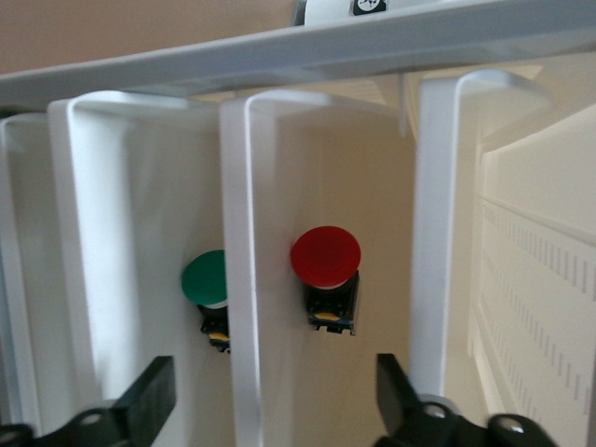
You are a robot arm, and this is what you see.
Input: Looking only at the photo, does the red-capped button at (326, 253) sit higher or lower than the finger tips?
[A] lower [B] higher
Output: B
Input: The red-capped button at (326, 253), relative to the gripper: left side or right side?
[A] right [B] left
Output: A
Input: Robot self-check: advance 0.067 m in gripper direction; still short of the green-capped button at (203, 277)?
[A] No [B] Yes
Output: A
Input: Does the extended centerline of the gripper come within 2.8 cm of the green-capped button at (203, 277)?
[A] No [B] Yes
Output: A
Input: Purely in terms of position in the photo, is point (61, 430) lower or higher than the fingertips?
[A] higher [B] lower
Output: B
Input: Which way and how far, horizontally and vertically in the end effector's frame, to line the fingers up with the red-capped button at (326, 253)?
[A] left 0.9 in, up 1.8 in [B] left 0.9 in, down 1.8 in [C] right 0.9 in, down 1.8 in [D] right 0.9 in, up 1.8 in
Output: D
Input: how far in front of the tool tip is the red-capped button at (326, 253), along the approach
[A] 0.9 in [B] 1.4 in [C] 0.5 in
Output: B
